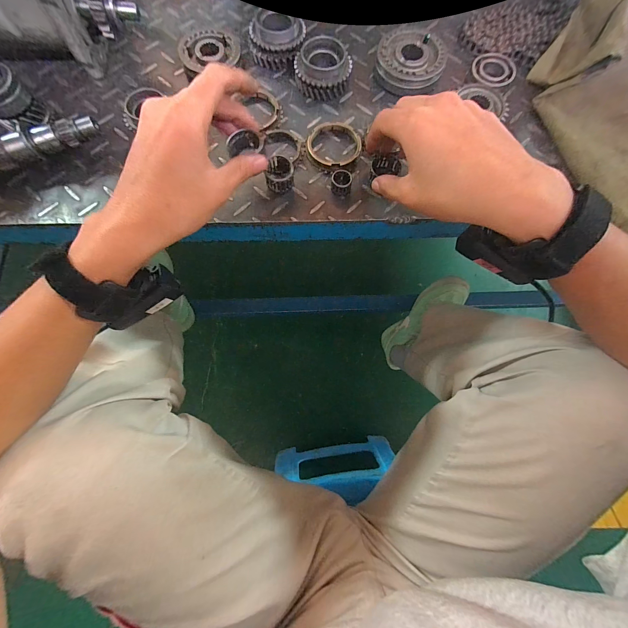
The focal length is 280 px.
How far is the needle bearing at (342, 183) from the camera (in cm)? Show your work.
Edges: (341, 169), (341, 196)
Actual size ≈ 2.9 cm
Size in the image = 196 - 169 = 27 px
Distance from the camera = focal length * actual size / size in the image = 280 * 2.9 / 27 = 30.1 cm
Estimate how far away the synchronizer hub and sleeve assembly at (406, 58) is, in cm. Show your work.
Edges: (374, 63), (446, 63)
Actual size ≈ 8.7 cm
Size in the image = 446 - 374 = 72 px
Distance from the camera = focal length * actual size / size in the image = 280 * 8.7 / 72 = 33.8 cm
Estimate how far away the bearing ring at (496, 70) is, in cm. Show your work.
Edges: (470, 70), (516, 70)
Actual size ≈ 5.4 cm
Size in the image = 516 - 470 = 46 px
Distance from the camera = focal length * actual size / size in the image = 280 * 5.4 / 46 = 32.9 cm
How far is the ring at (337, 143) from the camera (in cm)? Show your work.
Edges: (305, 146), (363, 146)
Actual size ≈ 6.5 cm
Size in the image = 363 - 305 = 58 px
Distance from the camera = focal length * actual size / size in the image = 280 * 6.5 / 58 = 31.4 cm
